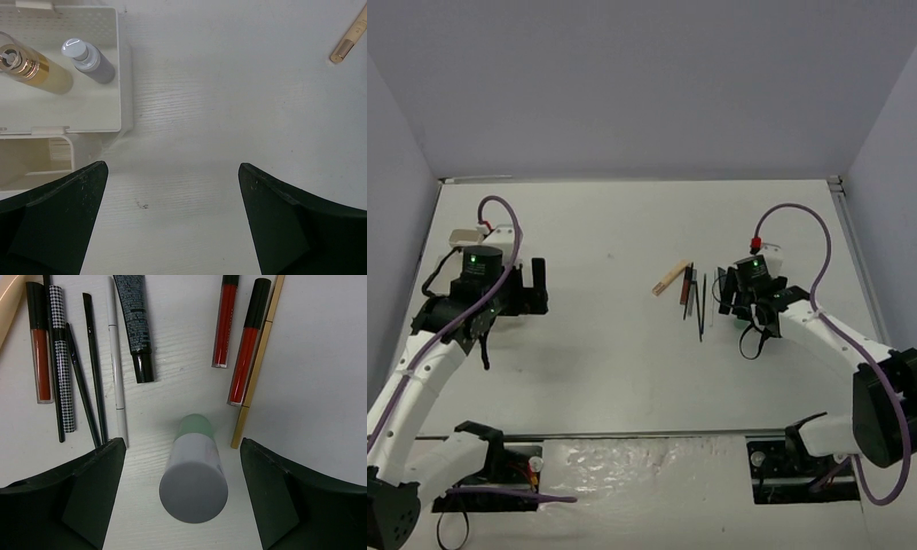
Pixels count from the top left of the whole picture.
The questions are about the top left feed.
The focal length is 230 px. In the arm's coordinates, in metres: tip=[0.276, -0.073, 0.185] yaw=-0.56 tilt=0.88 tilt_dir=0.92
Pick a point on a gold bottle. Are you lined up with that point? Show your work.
Gold bottle: at (31, 68)
Spot straight below the gripper: (163, 152)
Gap right in the image ≈ -0.127 m
Gap up in the image ≈ 0.083 m
Image right, in the arm's axes = (cos(yaw), sin(yaw)) = (cos(-0.56), sin(-0.56)) = (0.847, -0.531)
Image up, in the arm's axes = (-sin(yaw), cos(yaw)) = (0.531, 0.847)
Move = gap right * image right + gap up * image up = -0.127 * (0.847, -0.531) + 0.083 * (0.531, 0.847) = (-0.063, 0.138) m
New position = tip + move = (0.276, -0.073) + (-0.063, 0.138) = (0.213, 0.065) m
Distance to move = sqrt((-0.063)^2 + 0.138^2) = 0.152 m
Lined up (within 0.02 m)? 0.152 >= 0.02, so no
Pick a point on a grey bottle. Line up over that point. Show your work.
Grey bottle: at (91, 60)
Spot straight below the gripper: (163, 152)
Gap right in the image ≈ -0.074 m
Gap up in the image ≈ 0.095 m
Image right, in the arm's axes = (cos(yaw), sin(yaw)) = (cos(-0.56), sin(-0.56)) = (0.847, -0.531)
Image up, in the arm's axes = (-sin(yaw), cos(yaw)) = (0.531, 0.847)
Move = gap right * image right + gap up * image up = -0.074 * (0.847, -0.531) + 0.095 * (0.531, 0.847) = (-0.012, 0.120) m
New position = tip + move = (0.276, -0.073) + (-0.012, 0.120) = (0.264, 0.047) m
Distance to move = sqrt((-0.012)^2 + 0.120^2) = 0.121 m
Already lined up (within 0.02 m)? 0.121 >= 0.02, so no
